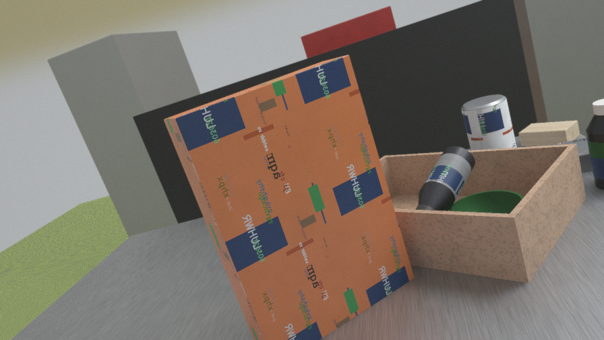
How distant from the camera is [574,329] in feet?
1.287

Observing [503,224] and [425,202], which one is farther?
[425,202]

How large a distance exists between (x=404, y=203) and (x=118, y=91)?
6.455ft

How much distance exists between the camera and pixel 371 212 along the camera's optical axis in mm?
508

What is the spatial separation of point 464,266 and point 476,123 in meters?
0.340

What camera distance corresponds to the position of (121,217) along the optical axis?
2.560 m

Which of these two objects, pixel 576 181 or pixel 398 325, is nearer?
pixel 398 325

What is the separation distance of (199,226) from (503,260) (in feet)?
2.279

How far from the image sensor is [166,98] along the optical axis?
8.472 feet

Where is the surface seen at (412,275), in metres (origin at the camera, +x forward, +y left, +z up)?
(0.543, -0.130, -0.125)

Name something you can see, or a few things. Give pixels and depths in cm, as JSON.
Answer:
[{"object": "can", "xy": [489, 123], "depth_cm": 76.8}, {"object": "bottle", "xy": [446, 179], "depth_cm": 59.8}, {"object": "block", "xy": [549, 133], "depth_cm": 79.1}, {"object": "box", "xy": [295, 200], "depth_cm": 46.4}]

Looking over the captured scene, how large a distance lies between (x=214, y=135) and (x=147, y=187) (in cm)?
219.0

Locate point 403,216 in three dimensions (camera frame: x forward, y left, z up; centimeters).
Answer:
(55.1, -12.2, -5.5)

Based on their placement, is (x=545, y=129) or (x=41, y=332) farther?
(x=545, y=129)

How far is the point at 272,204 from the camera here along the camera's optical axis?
45.3 cm

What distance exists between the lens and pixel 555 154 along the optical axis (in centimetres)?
59.0

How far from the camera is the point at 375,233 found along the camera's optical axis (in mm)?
513

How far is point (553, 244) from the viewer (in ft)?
1.690
